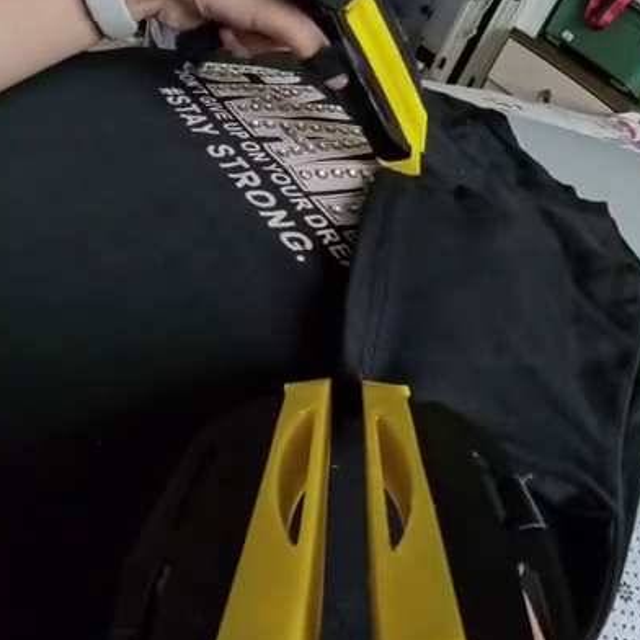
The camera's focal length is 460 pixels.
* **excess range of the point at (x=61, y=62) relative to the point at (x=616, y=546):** 17.4cm.
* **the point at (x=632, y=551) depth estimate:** 19.1cm.
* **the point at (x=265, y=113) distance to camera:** 35.7cm.
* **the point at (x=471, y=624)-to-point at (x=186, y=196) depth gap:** 20.2cm.
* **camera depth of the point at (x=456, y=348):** 23.3cm.
